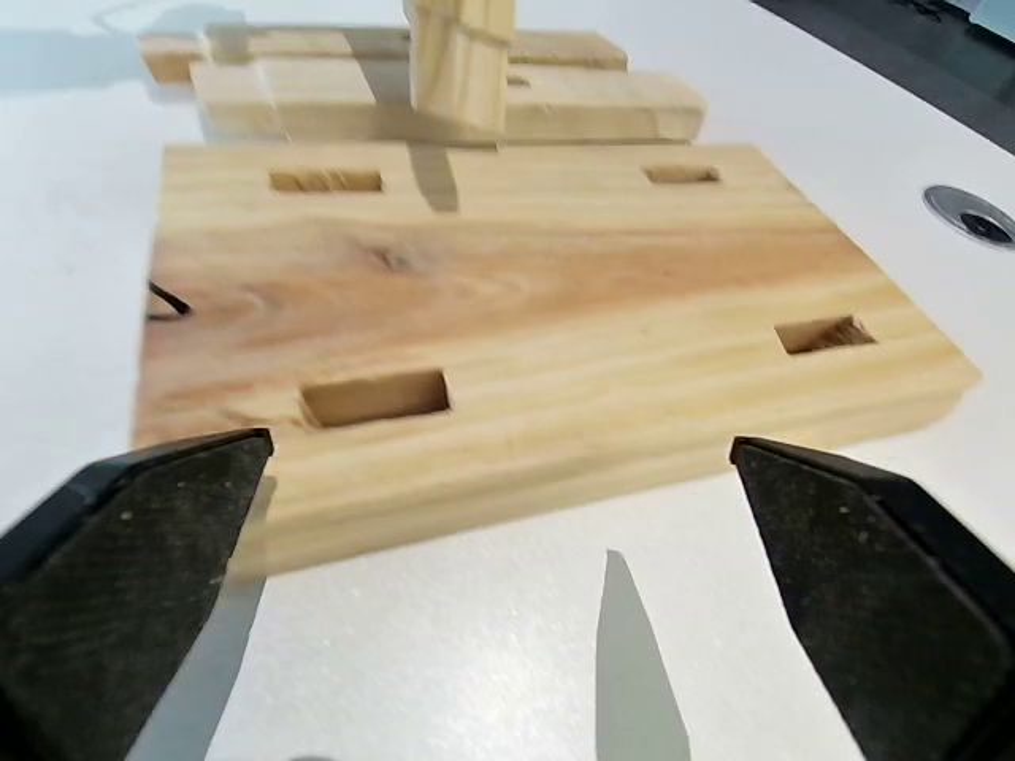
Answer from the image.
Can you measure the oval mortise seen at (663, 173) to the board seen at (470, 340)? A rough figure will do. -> roughly 131 mm
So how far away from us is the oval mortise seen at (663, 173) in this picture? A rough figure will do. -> roughly 203 mm
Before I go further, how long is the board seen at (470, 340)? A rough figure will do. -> roughly 243 mm
